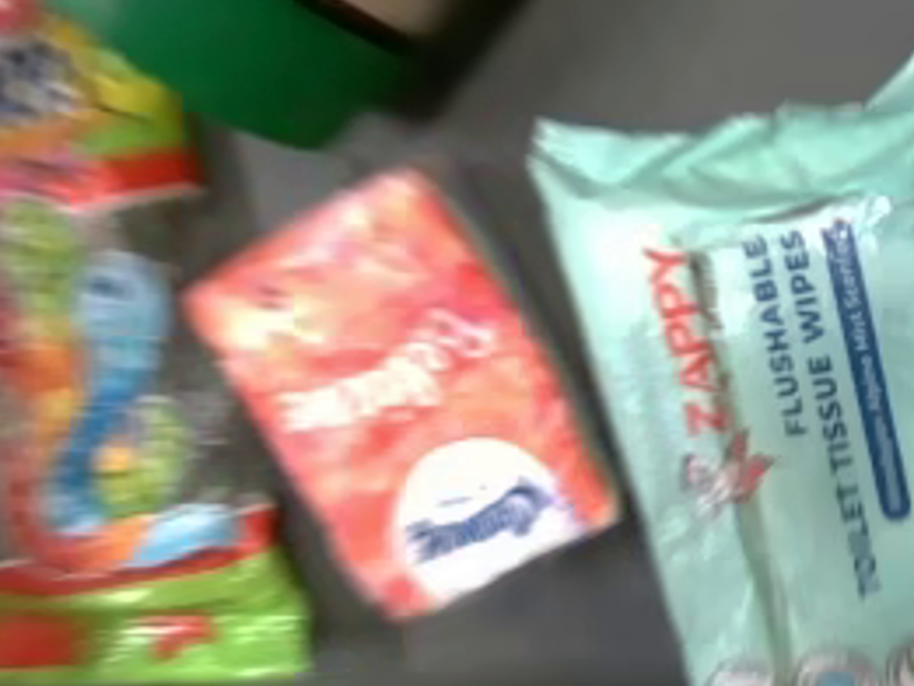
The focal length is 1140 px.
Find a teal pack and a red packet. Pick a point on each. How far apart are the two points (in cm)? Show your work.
Teal pack: pixel (786, 246), depth ≈ 18.6 cm
Red packet: pixel (365, 330), depth ≈ 20.4 cm
Offset in the image plane ≈ 7.2 cm
Depth offset = 20.4 − 18.6 = 1.8 cm
Straight-line distance = √(offset in the image plane² + depth offset²) = √(7.2² + 1.8²) = 7.4 cm
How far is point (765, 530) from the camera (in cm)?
19.0
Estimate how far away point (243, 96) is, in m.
0.169
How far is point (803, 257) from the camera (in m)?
0.185
